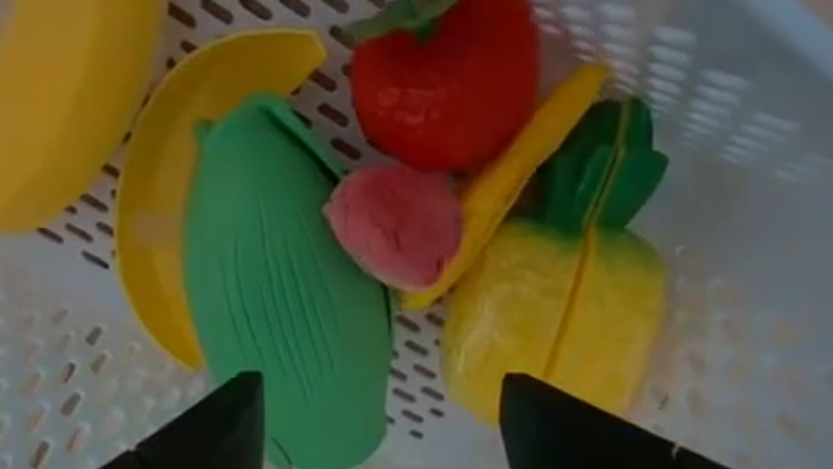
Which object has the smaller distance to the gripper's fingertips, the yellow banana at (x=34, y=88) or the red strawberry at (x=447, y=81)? The red strawberry.
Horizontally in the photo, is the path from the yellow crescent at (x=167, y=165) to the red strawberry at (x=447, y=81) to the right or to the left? Right.
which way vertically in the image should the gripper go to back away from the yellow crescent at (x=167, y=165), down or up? Down.
